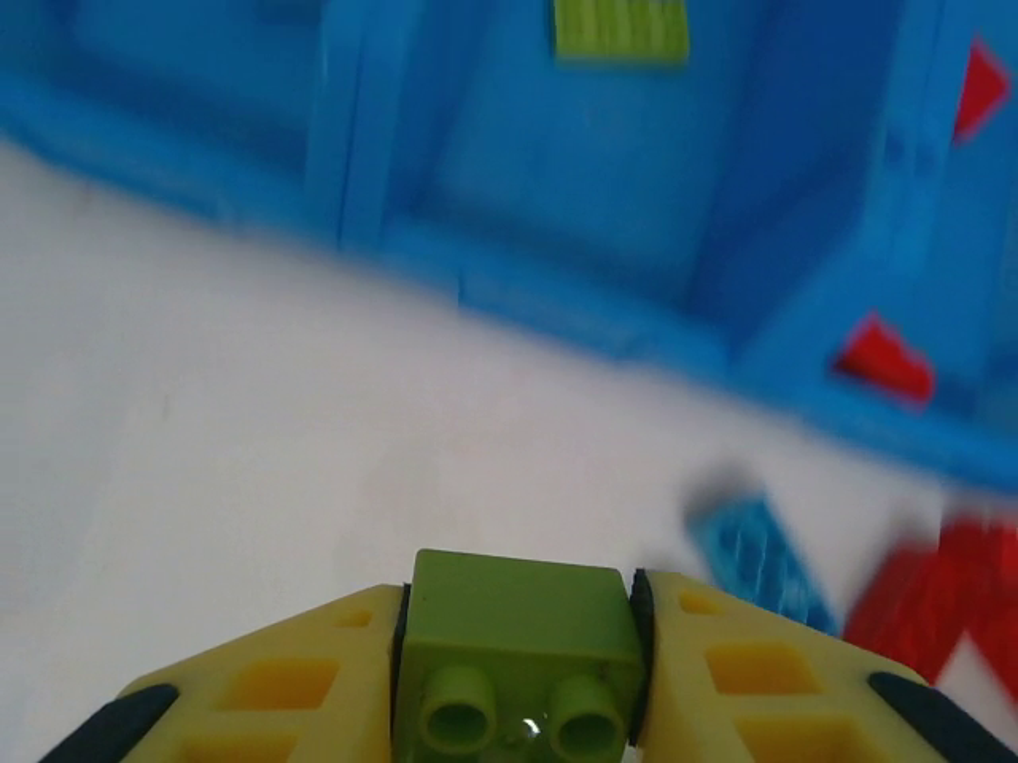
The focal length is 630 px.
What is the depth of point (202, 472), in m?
0.237
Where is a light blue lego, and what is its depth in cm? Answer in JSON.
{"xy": [754, 563], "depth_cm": 24.8}
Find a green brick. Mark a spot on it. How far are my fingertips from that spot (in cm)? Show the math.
Where the fingertips would meet: pixel (520, 613), depth ~ 9.4 cm
Green brick: pixel (520, 668), depth ~ 7.4 cm
Ahead = object depth - fingertip depth = 7.4 - 9.4 = -2.0 cm
Right of the fingertips ~ 0.0 cm
Down from the fingertips ~ -0.1 cm
Distance = sqrt(ahead**2 + right**2 + down**2) = sqrt((-2.0)**2 + 0.0**2 + (-0.1)**2) = 2.0 cm
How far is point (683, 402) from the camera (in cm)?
27.4
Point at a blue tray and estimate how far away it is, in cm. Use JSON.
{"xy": [708, 218], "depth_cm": 28.2}
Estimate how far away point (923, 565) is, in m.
0.259
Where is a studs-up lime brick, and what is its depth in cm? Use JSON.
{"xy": [627, 30], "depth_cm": 28.0}
